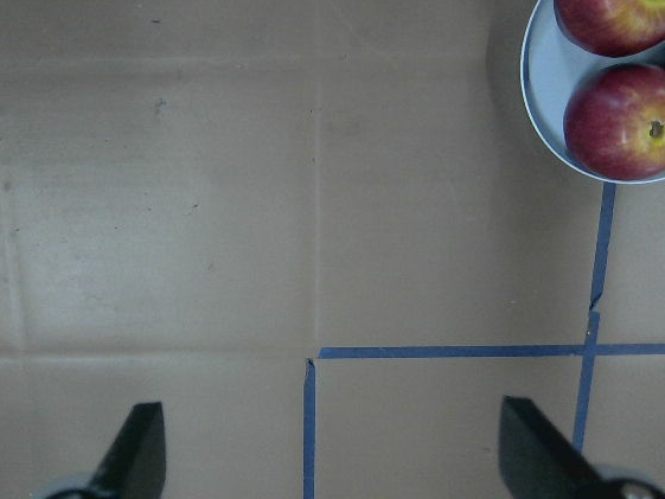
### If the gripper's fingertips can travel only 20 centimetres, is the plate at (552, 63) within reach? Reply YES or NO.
NO

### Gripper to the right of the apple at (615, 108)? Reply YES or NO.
NO

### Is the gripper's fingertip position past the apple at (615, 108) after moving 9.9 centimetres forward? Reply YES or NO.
NO

